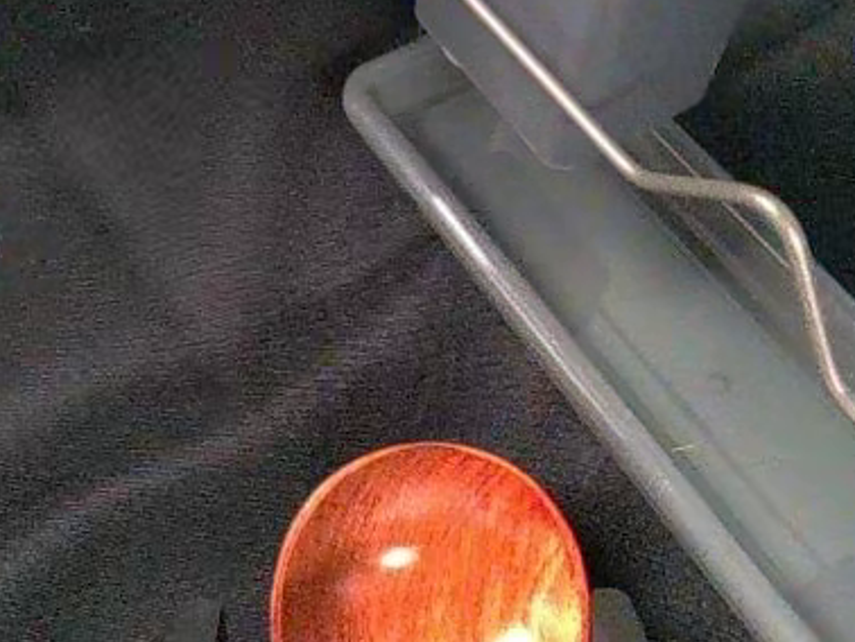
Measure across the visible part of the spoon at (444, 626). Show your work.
Real span ~ 6.2 cm
Opposite edges: (272, 626), (586, 626)
Apparent span = 586 - 272 = 314 px
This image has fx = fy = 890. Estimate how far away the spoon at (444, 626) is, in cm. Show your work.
Distance = focal length * real span / apparent span = 890 * 6.2 / 314 = 17.6 cm
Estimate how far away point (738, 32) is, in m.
0.258
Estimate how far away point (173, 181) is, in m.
0.244
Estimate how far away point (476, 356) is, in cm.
21.8
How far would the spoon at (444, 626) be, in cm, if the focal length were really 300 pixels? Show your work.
Distance = focal length * real span / apparent span = 300 * 6.2 / 314 = 5.9 cm
